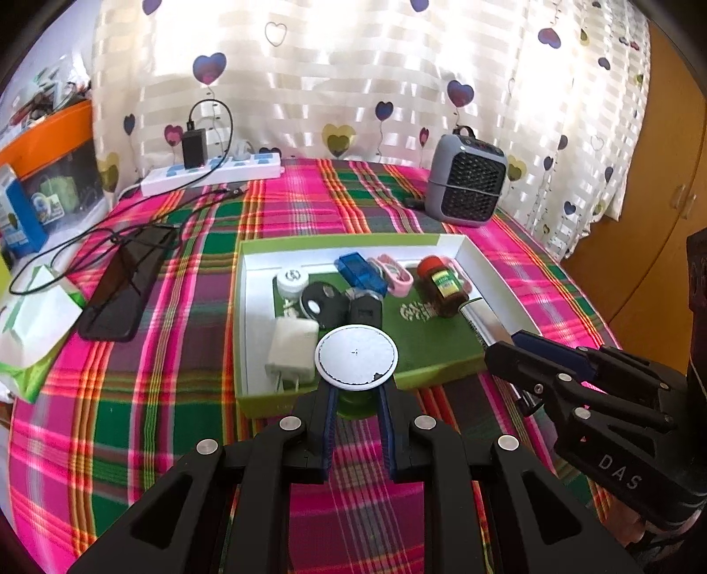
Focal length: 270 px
[request] 600 millimetres — is the spot at pixel (x=319, y=262) closer than that to the camera?
[reply] yes
[request] The spot at pixel (x=286, y=148) farther than the spot at pixel (x=203, y=367) by? In millimetres, please.
[reply] approx. 302 millimetres
[request] If I'm looking through this camera, how far away is the spot at pixel (x=168, y=164)? In millimetres, please.
[reply] approx. 413 millimetres
[request] How far off is the spot at pixel (x=219, y=198) from whoever took this picture? In millimetres, please.
[reply] approx. 347 millimetres
[request] The spot at pixel (x=239, y=195): more than 200 millimetres from the lens or not?
[reply] yes
[request] Camera distance of the spot at pixel (x=154, y=447)? In millimetres, please.
[reply] approx. 124 millimetres
[request] From the spot at pixel (x=239, y=195), how far is the spot at pixel (x=203, y=367)? In millimetres, please.
[reply] approx. 279 millimetres
